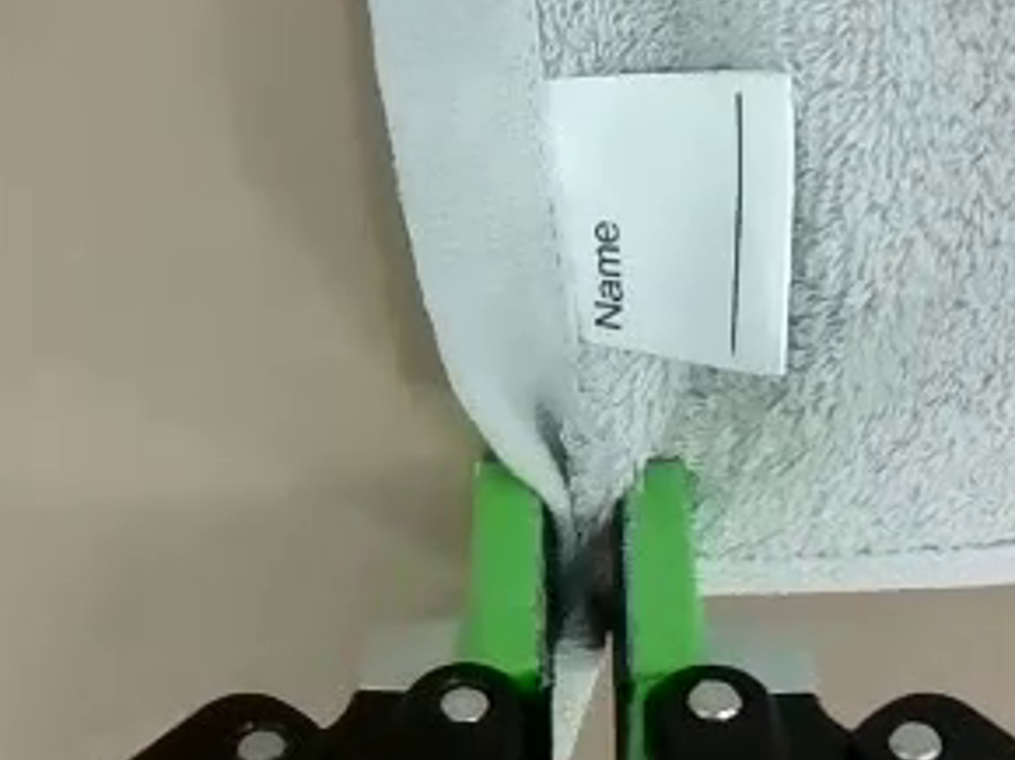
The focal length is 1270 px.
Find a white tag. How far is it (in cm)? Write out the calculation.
Position in the image: (670, 159)
Edge pixels: (561, 224), (789, 224)
Size in pixels = 789 − 561 = 228 px
Actual size ≈ 2.6 cm
Depth = focal length × actual size / size in pixels = 1270 × 2.6 / 228 = 14.5 cm
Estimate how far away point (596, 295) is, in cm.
14.6
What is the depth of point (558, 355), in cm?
14.8
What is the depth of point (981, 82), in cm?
13.7
